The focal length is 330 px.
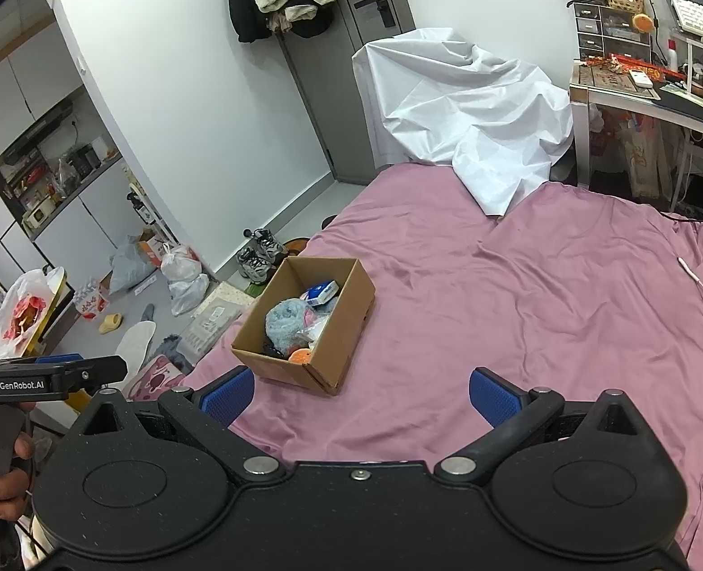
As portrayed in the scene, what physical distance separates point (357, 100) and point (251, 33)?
1.986 feet

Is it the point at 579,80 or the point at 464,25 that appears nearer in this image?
the point at 579,80

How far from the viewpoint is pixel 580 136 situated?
1.935 feet

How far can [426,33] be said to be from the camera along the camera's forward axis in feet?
2.83

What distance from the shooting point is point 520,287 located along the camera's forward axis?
1.575 ft

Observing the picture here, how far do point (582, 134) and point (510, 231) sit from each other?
346mm

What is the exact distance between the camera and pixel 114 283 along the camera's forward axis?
5.952 feet

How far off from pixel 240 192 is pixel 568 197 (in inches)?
55.51

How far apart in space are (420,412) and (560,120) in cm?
71.3

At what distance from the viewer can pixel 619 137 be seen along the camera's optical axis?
666 millimetres

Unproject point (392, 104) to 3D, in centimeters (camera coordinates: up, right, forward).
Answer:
(49.6, 11.0, 82.0)

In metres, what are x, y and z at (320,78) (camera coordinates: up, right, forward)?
(1.021, -0.156, 1.426)

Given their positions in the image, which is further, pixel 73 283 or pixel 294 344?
pixel 73 283

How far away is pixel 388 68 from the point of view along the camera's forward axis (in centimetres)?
79.9

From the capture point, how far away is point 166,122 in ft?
3.77

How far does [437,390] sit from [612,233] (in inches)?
17.15

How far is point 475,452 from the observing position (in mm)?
59

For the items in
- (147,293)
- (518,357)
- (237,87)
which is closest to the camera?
(518,357)

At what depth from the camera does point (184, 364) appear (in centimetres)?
124.8

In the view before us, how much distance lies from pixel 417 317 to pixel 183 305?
134.1 centimetres

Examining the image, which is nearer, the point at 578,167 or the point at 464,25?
the point at 578,167

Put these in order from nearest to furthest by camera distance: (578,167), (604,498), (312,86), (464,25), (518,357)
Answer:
1. (604,498)
2. (518,357)
3. (578,167)
4. (464,25)
5. (312,86)

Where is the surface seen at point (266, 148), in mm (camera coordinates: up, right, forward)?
(689, -432, 1554)
